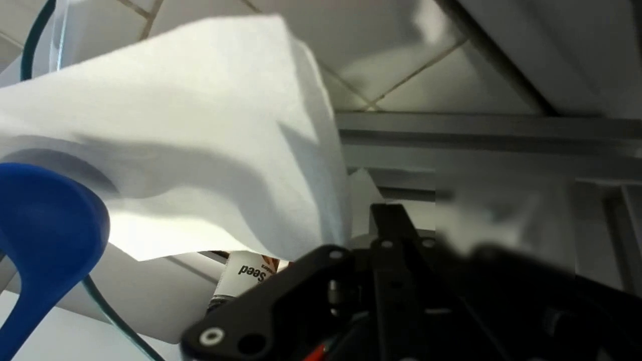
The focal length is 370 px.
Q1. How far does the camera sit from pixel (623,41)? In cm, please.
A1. 15.2 cm.

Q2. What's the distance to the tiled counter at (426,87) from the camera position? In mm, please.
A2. 187 mm.

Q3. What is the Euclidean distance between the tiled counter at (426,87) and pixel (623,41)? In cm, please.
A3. 8.0 cm.

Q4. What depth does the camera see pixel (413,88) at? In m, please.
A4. 0.189 m.

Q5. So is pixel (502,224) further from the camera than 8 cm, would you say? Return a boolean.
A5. True

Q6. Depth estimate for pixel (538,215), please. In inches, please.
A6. 6.3 in.

